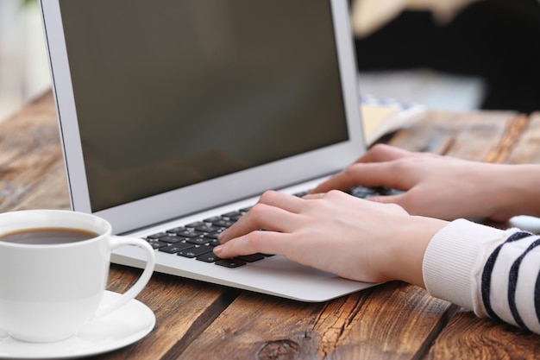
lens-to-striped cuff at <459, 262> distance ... 90.7cm.
